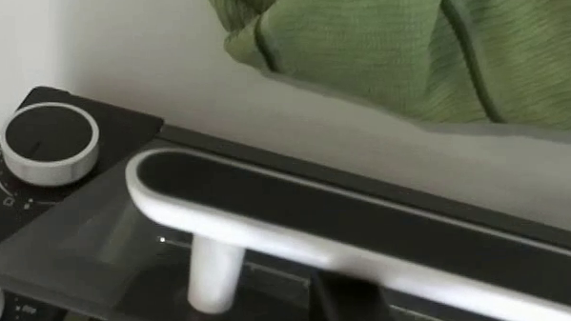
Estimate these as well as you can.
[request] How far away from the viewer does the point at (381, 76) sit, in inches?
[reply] 11.9in.
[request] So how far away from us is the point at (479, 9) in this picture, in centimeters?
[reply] 28.7cm.
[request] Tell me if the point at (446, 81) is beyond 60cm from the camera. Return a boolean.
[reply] False
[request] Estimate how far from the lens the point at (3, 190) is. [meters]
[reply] 0.300m.
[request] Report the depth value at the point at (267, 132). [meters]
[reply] 0.364m.
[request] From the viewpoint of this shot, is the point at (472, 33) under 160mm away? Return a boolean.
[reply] False
